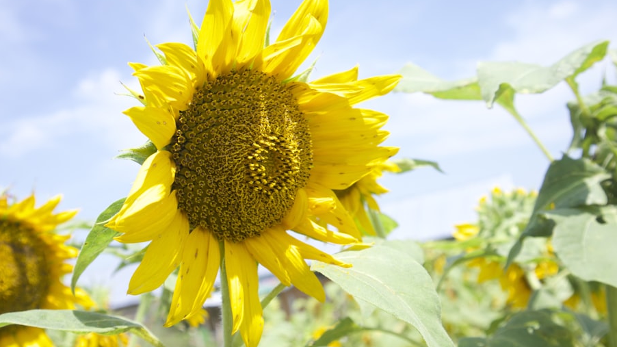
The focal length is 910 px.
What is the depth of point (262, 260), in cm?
70.3
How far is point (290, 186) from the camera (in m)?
0.718
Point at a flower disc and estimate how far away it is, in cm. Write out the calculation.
Location: (240, 154)
Opposite edges: (224, 239), (255, 70)
Size in pixels = sqrt((255 - 224)^2 + (239 - 70)^2) = 172 px
Actual size: about 13.3 cm
Depth = focal length * actual size / size in pixels = 910 * 13.3 / 172 = 70.4 cm
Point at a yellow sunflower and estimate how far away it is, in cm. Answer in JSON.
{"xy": [246, 157], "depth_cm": 70.4}
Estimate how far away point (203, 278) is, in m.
0.683
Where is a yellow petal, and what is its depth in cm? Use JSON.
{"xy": [243, 293], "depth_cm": 68.4}
